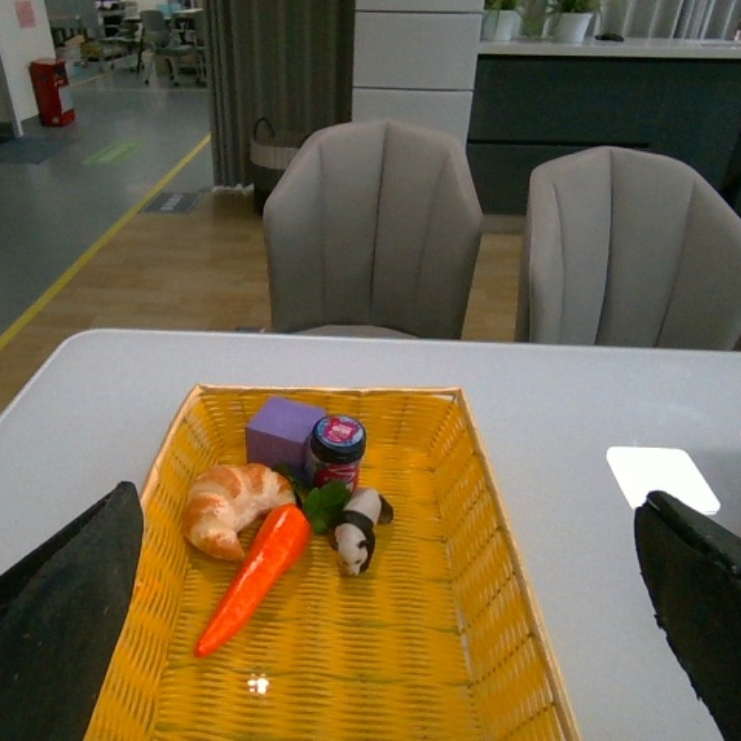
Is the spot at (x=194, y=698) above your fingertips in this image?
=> no
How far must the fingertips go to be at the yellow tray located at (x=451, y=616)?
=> 411 millimetres
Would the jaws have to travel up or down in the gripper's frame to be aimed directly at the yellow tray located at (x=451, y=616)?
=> down
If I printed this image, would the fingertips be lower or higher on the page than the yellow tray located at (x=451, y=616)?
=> higher
